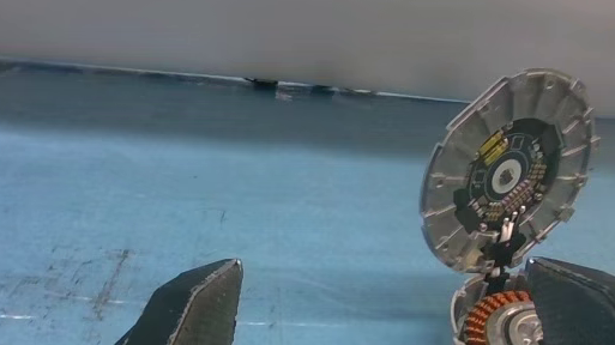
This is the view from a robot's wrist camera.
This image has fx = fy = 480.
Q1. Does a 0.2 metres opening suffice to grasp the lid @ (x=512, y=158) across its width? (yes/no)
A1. Yes.

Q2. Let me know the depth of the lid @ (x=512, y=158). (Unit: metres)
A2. 0.212 metres.

